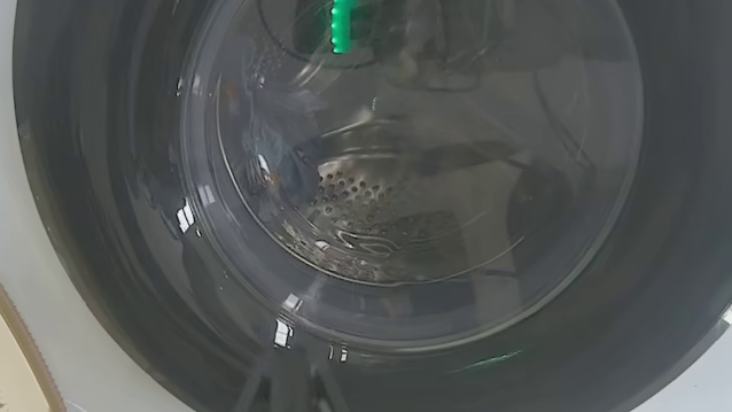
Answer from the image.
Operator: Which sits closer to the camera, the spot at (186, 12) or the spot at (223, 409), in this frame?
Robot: the spot at (186, 12)
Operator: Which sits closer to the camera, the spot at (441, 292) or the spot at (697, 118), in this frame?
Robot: the spot at (697, 118)
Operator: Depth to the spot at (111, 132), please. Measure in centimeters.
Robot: approximately 36.4 centimetres
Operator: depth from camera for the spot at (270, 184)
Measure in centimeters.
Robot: approximately 41.3 centimetres
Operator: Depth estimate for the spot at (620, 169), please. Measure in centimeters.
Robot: approximately 38.2 centimetres
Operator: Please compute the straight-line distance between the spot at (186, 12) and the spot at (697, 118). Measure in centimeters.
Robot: approximately 31.2 centimetres
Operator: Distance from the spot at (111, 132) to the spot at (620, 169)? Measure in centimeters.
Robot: approximately 33.0 centimetres
